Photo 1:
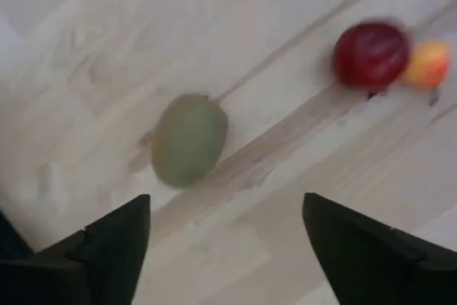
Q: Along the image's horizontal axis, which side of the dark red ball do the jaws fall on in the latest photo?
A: left
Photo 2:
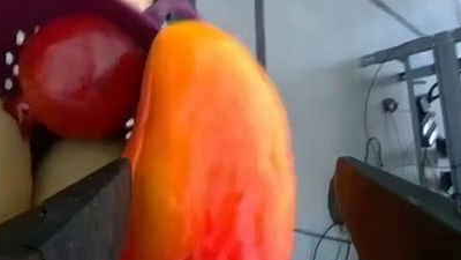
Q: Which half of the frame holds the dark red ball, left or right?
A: left
